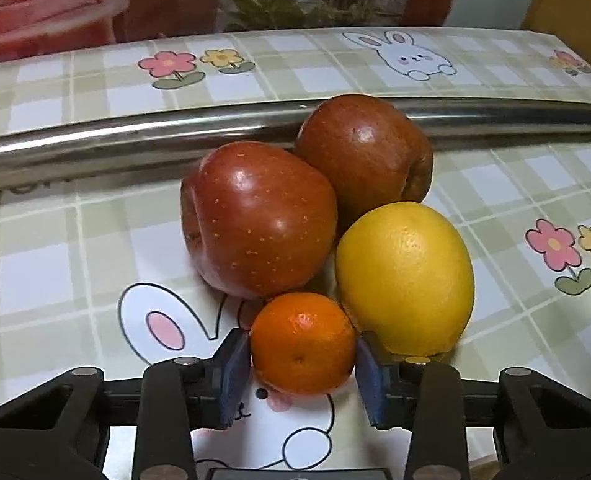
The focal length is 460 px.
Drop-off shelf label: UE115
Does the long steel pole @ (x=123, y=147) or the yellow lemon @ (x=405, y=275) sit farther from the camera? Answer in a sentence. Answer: Looking at the long steel pole @ (x=123, y=147) and the yellow lemon @ (x=405, y=275), the one further back is the long steel pole.
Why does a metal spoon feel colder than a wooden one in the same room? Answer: Metal conducts heat away from your hand faster than wood does.
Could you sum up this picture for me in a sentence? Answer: A black gripper reaches toward a small cluster of round fruit on a patterned cloth, with a metal bar running behind them.
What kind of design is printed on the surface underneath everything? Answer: It has a pale checked pattern with cartoon bunnies and flowers.
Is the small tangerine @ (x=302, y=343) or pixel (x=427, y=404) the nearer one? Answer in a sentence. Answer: In the depth comparison of the small tangerine @ (x=302, y=343) and pixel (x=427, y=404), the closer one is pixel (x=427, y=404).
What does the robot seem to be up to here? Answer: Picking up a piece of fruit
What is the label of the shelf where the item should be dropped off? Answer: UE115
